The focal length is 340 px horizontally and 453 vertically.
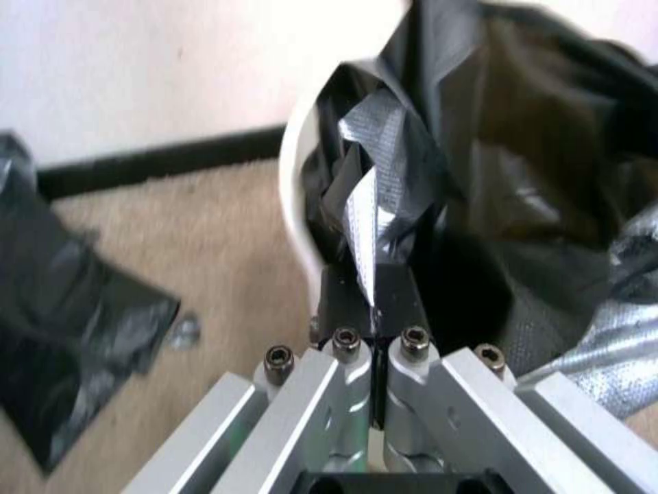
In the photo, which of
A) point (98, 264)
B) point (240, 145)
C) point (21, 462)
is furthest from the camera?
point (240, 145)

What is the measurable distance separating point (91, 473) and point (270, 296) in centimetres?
26.2

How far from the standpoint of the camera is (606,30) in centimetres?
62.3

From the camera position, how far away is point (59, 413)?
0.40 meters

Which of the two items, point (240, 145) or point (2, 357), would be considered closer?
point (2, 357)

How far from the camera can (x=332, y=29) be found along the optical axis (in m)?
0.52

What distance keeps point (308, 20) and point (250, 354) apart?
0.38 metres

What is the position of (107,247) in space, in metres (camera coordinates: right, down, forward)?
(-0.359, -0.003, 0.533)

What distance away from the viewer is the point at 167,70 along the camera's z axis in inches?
19.65

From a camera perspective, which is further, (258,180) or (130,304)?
(258,180)

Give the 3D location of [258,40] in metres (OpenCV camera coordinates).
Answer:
(-0.109, -0.238, 0.503)

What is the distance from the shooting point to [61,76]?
0.47m

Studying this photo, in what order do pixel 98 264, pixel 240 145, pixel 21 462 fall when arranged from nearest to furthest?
pixel 21 462 → pixel 98 264 → pixel 240 145

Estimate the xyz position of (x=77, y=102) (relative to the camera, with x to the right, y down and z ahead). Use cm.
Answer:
(-38.3, -16.7, 49.8)

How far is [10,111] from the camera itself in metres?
0.49

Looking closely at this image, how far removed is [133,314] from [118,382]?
68mm

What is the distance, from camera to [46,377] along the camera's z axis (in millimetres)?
411

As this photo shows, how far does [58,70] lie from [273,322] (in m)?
0.41

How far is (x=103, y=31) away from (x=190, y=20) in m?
0.12

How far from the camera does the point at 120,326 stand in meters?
0.45

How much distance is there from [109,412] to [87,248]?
19.2 centimetres

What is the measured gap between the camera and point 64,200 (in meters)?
0.58

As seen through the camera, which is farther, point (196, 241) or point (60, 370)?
point (196, 241)
